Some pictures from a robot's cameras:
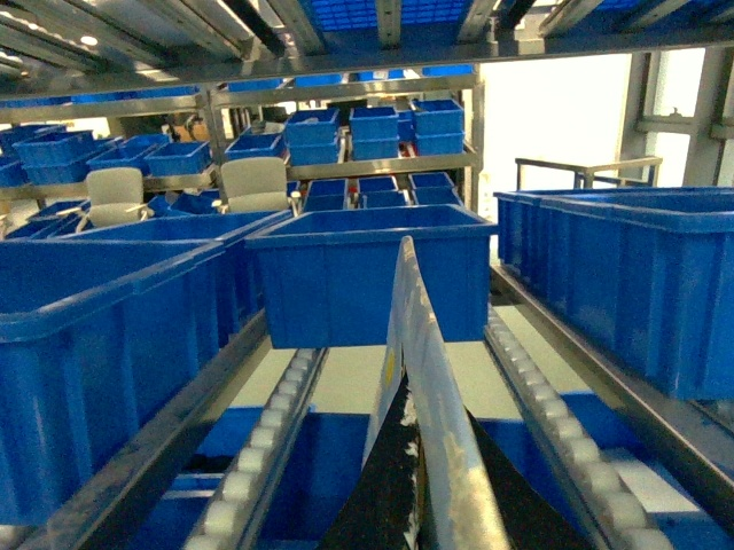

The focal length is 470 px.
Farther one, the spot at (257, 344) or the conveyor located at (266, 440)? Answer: The spot at (257, 344) sits farther back.
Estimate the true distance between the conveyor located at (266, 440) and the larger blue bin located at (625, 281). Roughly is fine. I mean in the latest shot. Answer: It comes to 40 cm.
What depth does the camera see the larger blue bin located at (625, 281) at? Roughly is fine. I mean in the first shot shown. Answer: I'd say 47 cm.
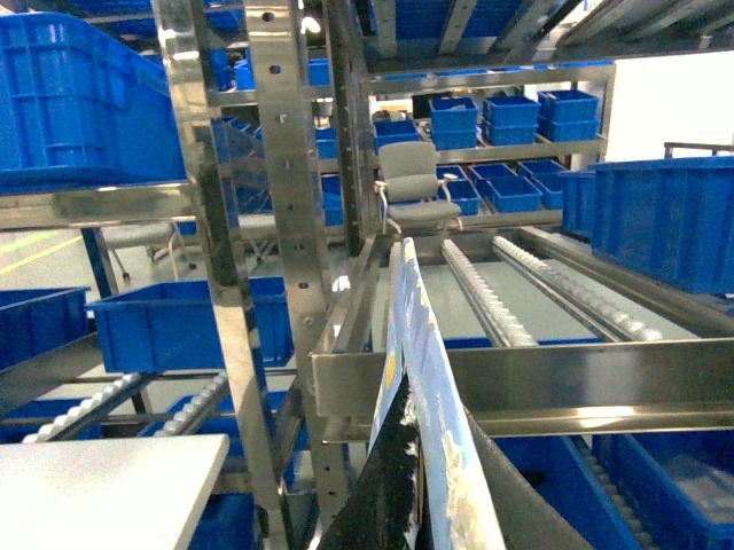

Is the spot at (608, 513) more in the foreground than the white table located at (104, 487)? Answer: no
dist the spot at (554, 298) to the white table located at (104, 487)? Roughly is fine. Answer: Just about 73 cm.
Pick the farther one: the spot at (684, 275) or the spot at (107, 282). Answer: Farther: the spot at (107, 282)
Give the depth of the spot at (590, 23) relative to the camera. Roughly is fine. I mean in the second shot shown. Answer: It's about 98 cm away.
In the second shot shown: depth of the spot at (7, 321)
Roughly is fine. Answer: That's 111 cm.
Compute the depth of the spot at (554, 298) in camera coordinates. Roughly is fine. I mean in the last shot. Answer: It's 81 cm away.
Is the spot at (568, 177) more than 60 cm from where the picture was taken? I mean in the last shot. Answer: yes
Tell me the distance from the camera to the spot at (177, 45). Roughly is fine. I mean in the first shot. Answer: Roughly 88 cm.
